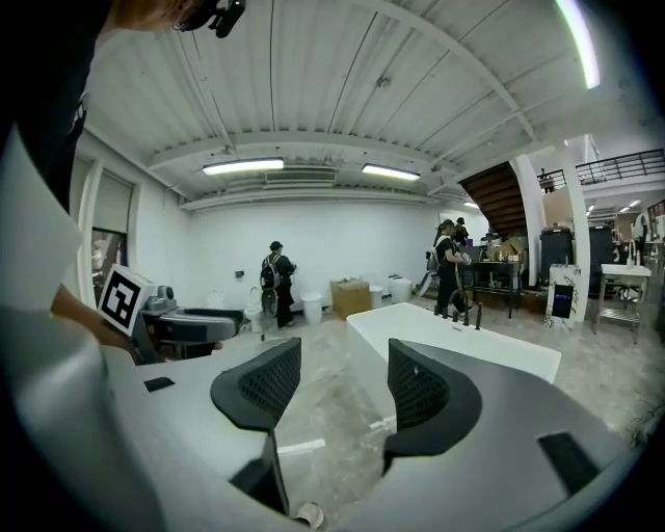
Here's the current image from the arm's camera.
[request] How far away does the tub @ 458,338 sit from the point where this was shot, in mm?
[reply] About 848 mm
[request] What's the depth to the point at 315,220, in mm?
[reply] About 3373 mm
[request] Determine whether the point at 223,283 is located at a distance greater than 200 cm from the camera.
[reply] Yes
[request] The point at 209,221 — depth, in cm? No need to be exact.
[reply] About 277 cm
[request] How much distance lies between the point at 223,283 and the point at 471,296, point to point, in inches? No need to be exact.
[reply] About 204 in
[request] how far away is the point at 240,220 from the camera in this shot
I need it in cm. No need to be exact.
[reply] About 296 cm
